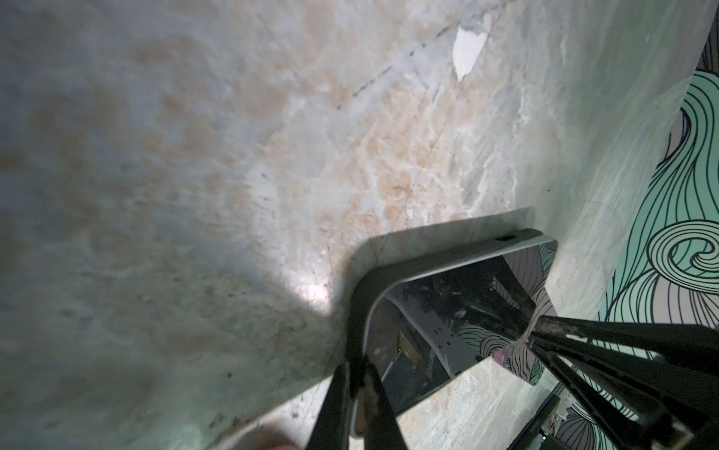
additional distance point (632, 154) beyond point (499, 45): 0.186 meters
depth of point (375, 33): 0.070 meters
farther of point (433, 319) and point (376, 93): point (433, 319)
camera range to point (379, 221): 0.091 meters
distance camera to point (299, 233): 0.074 meters
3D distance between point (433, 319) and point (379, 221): 0.049 meters
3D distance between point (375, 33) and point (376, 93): 0.014 meters
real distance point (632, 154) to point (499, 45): 0.319 meters
